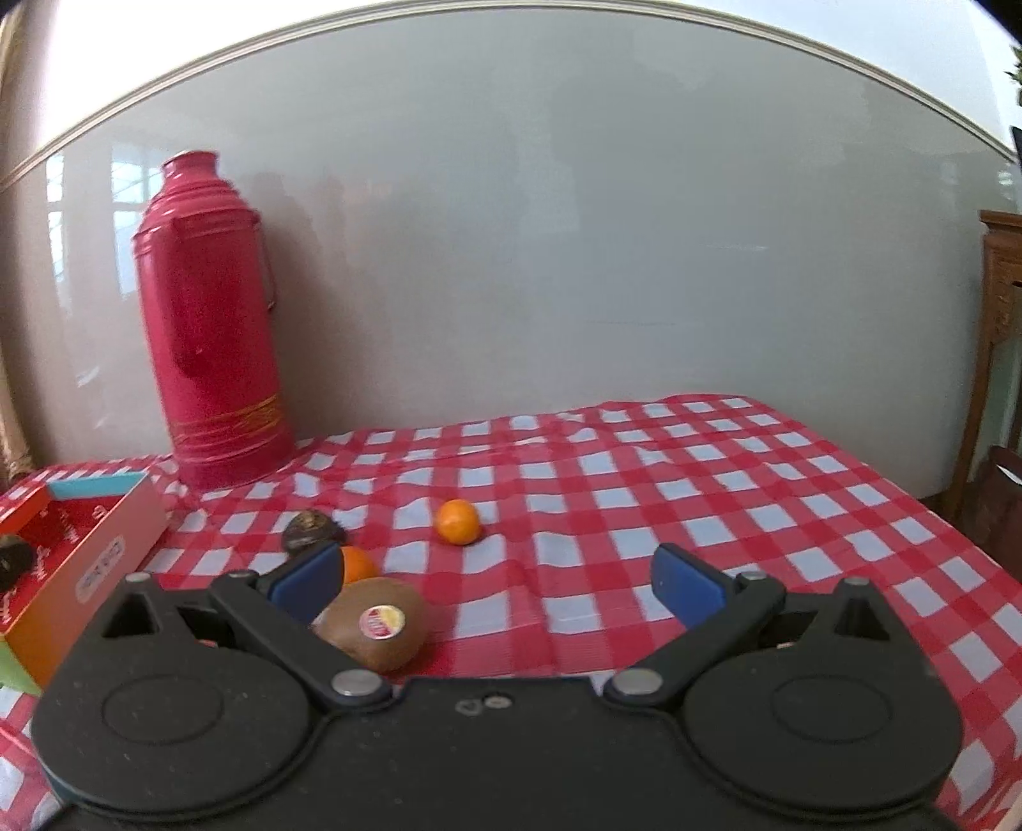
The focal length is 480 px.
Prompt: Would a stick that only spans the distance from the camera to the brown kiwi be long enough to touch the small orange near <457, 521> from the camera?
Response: no

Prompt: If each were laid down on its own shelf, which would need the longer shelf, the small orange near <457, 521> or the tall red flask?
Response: the tall red flask

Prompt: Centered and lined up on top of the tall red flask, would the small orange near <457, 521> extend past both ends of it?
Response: no

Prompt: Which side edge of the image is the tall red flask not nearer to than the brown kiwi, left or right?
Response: right

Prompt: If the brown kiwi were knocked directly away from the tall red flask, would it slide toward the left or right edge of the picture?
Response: right

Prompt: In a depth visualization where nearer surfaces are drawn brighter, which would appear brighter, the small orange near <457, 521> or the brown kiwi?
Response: the brown kiwi

